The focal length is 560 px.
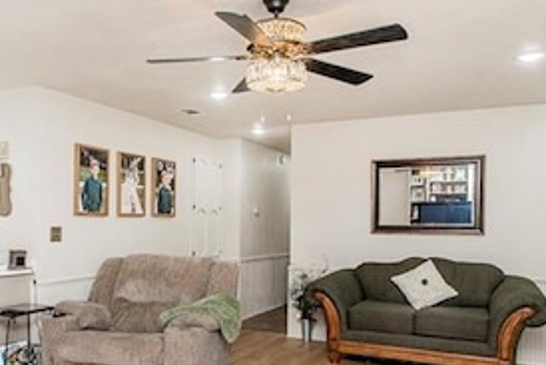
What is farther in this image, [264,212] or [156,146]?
[264,212]

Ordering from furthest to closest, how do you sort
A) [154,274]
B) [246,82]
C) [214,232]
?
[214,232], [154,274], [246,82]

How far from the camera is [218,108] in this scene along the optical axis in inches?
222

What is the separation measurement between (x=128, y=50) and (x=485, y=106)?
144 inches

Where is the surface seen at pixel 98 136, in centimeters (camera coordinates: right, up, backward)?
(-170, 43, -531)

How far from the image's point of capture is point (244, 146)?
25.6 feet

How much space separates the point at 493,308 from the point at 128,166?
12.1 ft

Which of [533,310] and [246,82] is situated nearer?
[246,82]

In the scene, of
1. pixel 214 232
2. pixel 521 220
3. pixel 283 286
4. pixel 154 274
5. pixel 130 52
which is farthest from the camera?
pixel 283 286

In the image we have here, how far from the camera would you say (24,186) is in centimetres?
463

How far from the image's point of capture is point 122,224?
5.64m

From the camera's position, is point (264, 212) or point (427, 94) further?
point (264, 212)

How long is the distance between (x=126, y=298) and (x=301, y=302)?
212 centimetres

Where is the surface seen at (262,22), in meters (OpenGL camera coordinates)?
(-0.07, 0.73, -2.68)

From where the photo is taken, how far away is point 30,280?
4511 mm

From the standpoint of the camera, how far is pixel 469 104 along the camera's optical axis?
18.7 feet

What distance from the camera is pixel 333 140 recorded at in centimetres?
650

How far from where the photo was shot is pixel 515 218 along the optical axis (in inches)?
228

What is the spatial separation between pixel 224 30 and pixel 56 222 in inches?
96.8

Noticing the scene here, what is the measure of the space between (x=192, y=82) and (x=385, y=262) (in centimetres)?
294

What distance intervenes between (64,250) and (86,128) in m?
1.16

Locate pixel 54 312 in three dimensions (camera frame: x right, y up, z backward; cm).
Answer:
(-170, -101, -411)

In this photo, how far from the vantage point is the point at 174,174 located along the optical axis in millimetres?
6561
